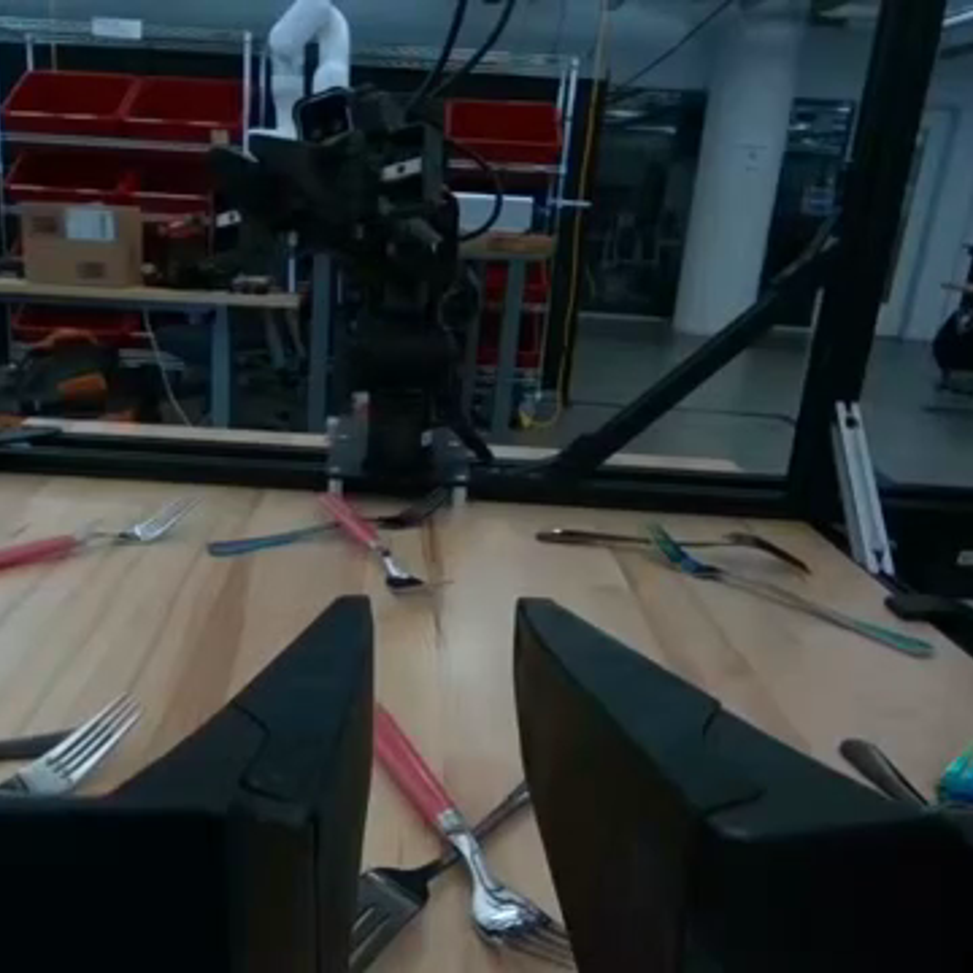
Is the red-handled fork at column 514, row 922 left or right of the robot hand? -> Confirmed: right.
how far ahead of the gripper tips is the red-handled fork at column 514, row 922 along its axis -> 5.8 in in the pointing direction.
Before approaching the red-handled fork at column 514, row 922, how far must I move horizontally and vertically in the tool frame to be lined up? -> Move the gripper 1.4 in right and 7.8 in down.
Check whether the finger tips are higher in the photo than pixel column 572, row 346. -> No.
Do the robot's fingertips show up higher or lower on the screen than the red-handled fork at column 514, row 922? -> The robot's fingertips are higher in the image.
